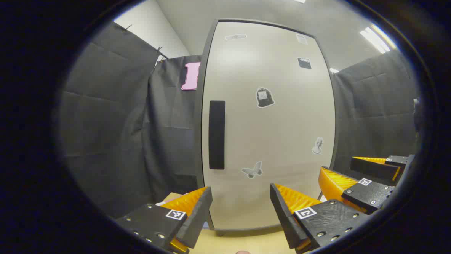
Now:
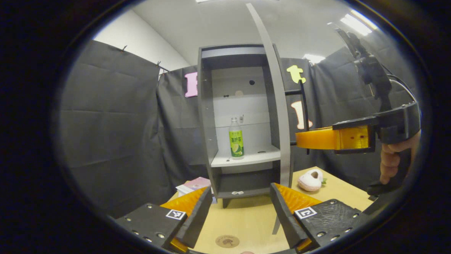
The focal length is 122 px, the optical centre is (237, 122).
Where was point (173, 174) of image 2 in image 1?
[155, 181]
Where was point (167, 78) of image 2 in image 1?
[165, 65]
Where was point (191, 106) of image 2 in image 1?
[186, 102]
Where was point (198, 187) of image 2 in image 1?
hidden
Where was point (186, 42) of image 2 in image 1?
[194, 34]
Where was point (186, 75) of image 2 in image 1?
[187, 64]
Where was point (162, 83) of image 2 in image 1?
[157, 71]
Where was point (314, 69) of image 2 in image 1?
[333, 79]
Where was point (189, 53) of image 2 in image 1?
[195, 46]
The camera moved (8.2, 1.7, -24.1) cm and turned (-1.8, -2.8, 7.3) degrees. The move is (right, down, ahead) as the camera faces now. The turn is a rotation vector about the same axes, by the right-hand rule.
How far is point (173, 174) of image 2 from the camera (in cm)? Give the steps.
In image 1: (155, 181)
Lens distortion: too large to triangulate
Depth ≈ 105.4 cm
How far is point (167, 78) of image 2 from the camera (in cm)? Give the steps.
In image 1: (165, 65)
Lens distortion: too large to triangulate
Depth ≈ 123.1 cm
